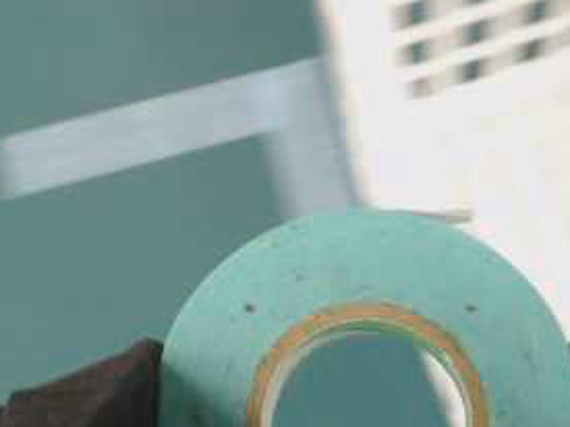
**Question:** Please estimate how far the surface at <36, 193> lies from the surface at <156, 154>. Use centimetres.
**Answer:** 3.3

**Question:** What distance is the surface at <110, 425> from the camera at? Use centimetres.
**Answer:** 12.7

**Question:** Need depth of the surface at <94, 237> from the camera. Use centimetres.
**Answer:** 34.9

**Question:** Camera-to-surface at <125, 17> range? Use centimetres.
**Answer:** 37.5

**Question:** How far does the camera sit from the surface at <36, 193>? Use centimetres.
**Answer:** 35.5

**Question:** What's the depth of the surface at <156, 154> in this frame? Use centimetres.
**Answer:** 35.8

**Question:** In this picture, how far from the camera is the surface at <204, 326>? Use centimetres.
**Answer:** 16.4

